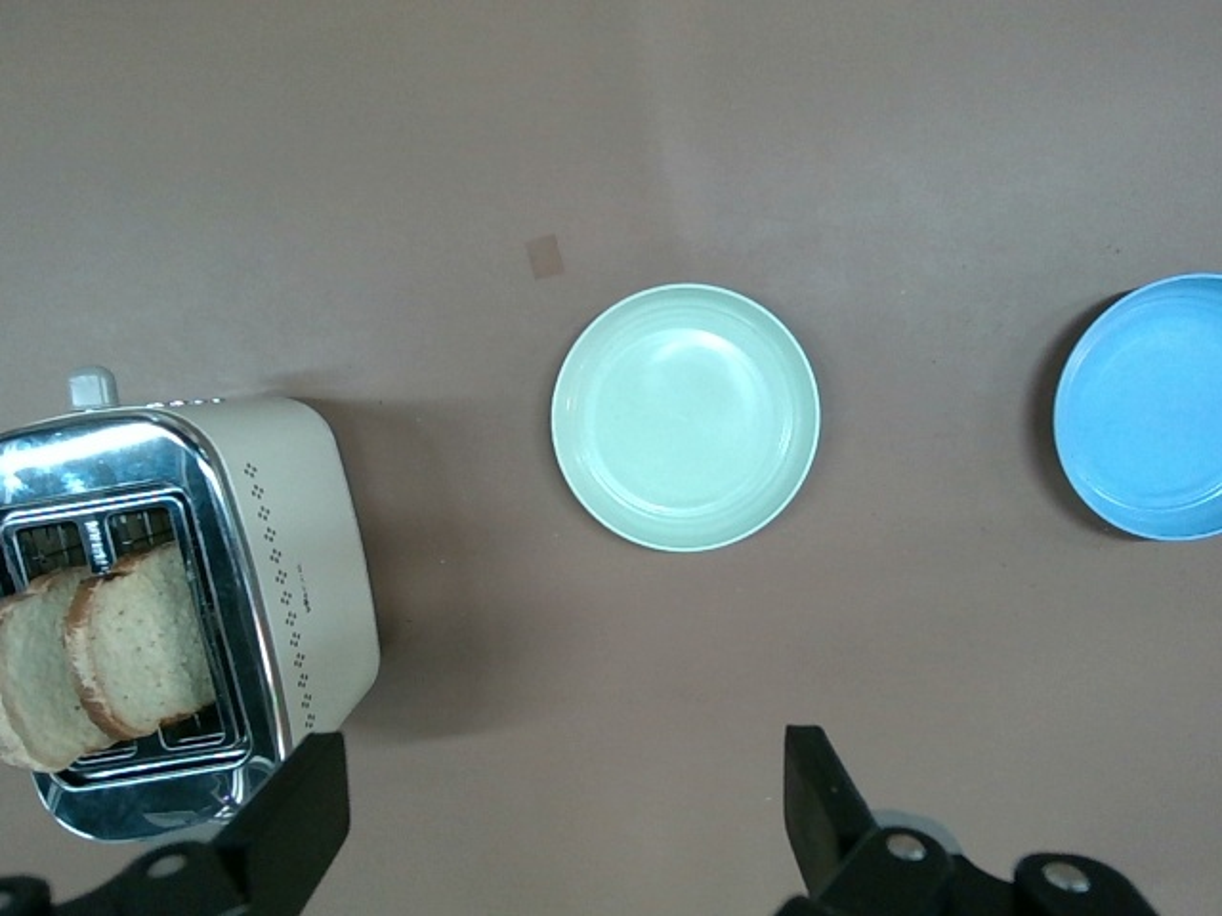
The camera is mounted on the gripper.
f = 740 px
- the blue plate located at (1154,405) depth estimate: 55.9 cm
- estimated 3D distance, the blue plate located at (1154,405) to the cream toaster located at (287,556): 63.0 cm
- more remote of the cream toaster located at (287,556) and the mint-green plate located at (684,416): the mint-green plate
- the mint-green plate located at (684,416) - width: 20.0 cm
